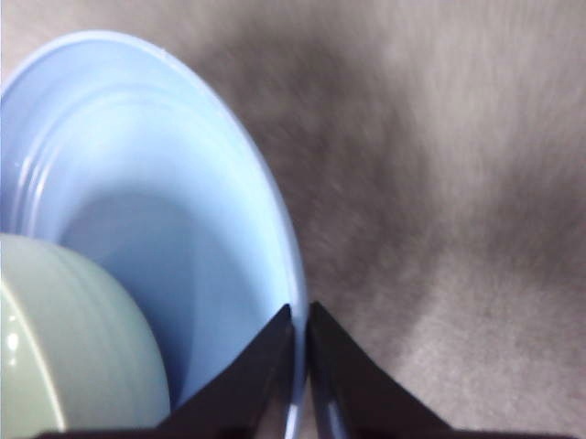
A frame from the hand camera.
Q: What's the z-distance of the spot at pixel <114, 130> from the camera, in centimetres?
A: The spot at pixel <114, 130> sits about 18.6cm away.
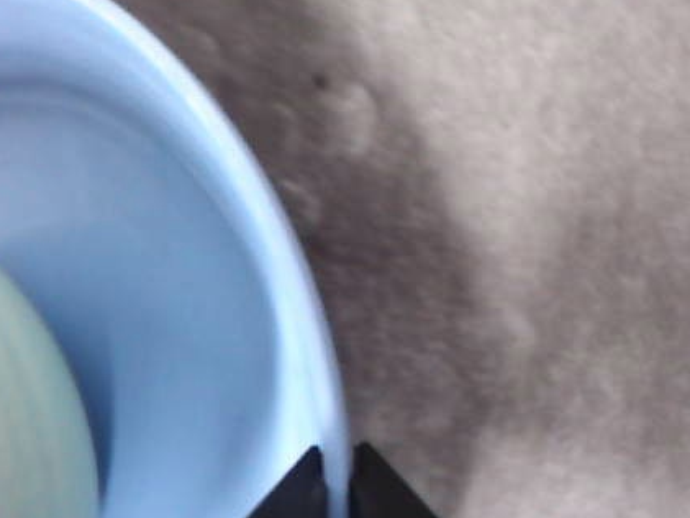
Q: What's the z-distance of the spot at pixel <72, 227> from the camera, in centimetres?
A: The spot at pixel <72, 227> sits about 16.3cm away.
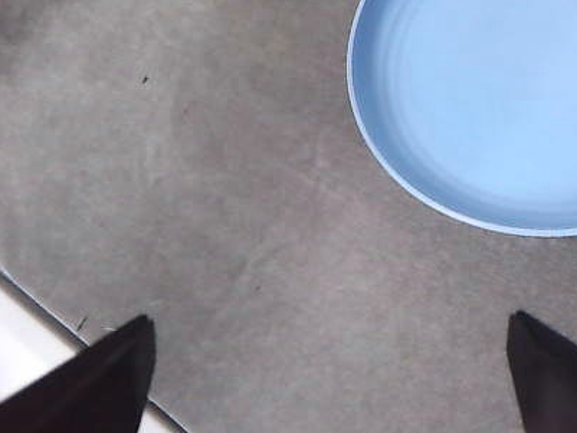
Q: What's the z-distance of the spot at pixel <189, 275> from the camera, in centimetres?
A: The spot at pixel <189, 275> sits about 37.6cm away.
